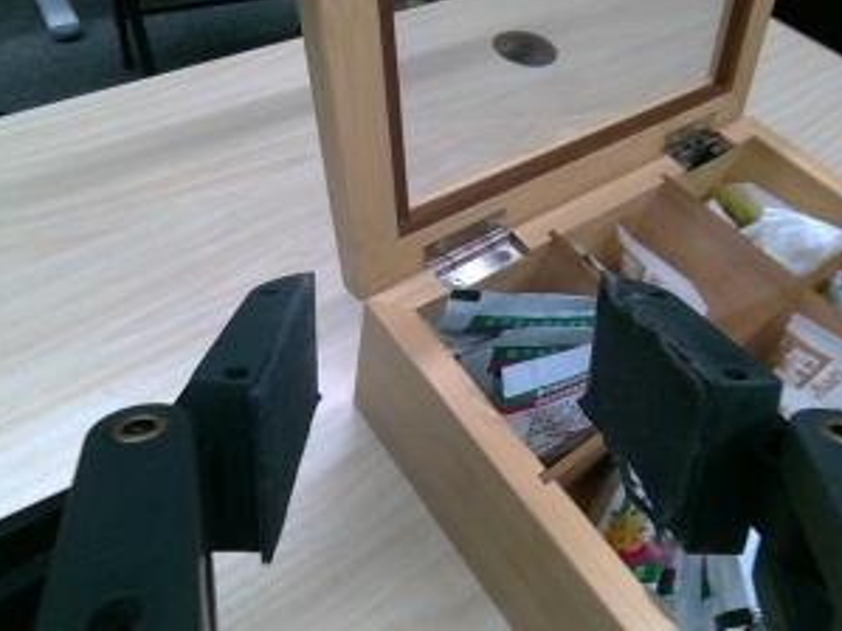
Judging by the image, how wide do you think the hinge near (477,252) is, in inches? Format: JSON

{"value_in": 0.8}

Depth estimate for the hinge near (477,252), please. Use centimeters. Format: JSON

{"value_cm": 22.6}

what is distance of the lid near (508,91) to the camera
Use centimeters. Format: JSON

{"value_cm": 22.0}

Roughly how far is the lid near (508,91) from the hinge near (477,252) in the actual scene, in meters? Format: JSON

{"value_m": 0.059}

